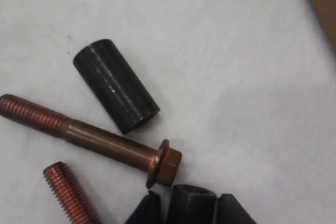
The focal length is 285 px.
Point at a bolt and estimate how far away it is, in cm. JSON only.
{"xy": [91, 136], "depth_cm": 10.9}
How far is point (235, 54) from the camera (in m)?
0.126
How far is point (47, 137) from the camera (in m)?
0.118
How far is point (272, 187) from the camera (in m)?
0.126
